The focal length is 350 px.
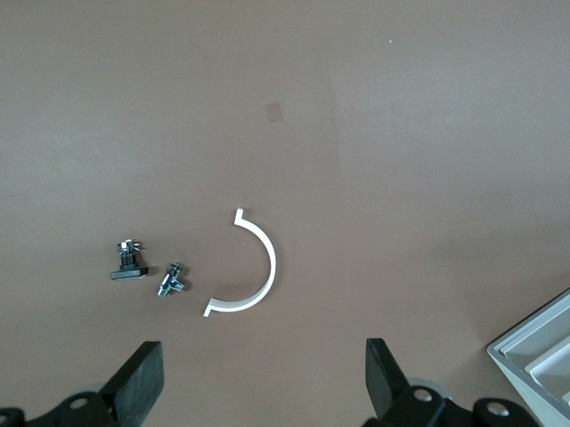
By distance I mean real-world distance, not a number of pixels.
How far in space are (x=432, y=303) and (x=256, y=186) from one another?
1.223 ft

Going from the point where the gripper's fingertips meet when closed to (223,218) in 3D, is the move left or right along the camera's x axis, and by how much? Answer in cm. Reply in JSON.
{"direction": "left", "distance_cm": 9.9}

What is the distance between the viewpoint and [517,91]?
0.559m

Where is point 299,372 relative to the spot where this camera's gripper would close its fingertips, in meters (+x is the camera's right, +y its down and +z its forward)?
(0.032, 0.221, 0.464)

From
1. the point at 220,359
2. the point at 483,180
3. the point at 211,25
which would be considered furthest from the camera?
the point at 220,359

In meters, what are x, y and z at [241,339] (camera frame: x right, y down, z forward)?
(-0.082, 0.219, 0.617)

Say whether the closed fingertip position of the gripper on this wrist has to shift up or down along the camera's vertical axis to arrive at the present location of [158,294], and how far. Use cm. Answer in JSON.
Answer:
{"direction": "down", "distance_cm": 6.9}

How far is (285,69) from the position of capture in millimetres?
549

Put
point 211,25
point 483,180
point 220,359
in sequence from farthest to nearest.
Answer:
point 220,359, point 483,180, point 211,25

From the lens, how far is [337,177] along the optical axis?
576mm

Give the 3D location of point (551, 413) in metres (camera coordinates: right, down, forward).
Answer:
(0.383, 0.284, 0.499)

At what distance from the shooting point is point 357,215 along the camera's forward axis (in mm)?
586

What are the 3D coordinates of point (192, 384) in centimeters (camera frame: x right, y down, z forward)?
(-17.4, 30.7, 62.8)

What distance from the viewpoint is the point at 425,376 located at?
24.91 inches

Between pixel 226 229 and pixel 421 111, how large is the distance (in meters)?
0.377

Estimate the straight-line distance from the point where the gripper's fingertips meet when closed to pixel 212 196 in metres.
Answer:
0.440

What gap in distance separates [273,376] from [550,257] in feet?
1.758

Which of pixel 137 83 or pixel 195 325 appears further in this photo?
pixel 195 325

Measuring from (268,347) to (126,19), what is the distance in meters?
0.592

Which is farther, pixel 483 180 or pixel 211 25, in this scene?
pixel 483 180

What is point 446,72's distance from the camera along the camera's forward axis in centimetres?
55.3

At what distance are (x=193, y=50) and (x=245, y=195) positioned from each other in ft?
0.798

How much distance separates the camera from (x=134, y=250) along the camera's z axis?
582mm

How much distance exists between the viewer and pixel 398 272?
1.976 ft

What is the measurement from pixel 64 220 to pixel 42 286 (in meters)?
0.127

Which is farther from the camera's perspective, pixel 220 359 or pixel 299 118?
pixel 220 359

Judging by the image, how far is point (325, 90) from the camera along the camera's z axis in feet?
1.820
